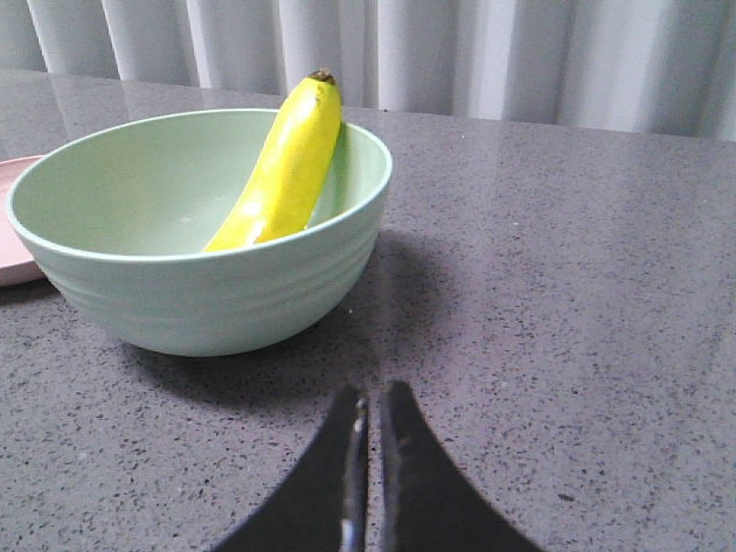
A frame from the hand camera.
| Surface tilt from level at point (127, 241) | 52 deg |
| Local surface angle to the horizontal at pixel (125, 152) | 76 deg |
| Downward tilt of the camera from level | 33 deg |
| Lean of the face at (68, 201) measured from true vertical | 19 deg |
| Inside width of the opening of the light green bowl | 0.19 metres |
